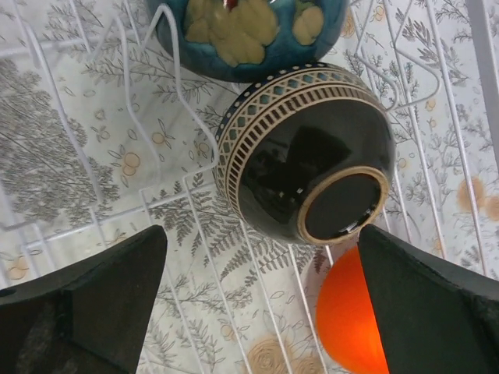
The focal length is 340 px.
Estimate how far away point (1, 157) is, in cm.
21.3
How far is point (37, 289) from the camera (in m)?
0.08
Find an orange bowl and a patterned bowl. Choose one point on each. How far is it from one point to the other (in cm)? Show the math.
Orange bowl: at (346, 326), depth: about 22.8 cm
Patterned bowl: at (305, 138), depth: about 16.1 cm
Offset across the image: about 12.3 cm
Depth offset = 22.8 - 16.1 = 6.7 cm
Distance = sqrt(offset across the image^2 + depth offset^2) = sqrt(12.3^2 + 6.7^2) = 14.0 cm
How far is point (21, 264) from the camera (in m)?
0.22
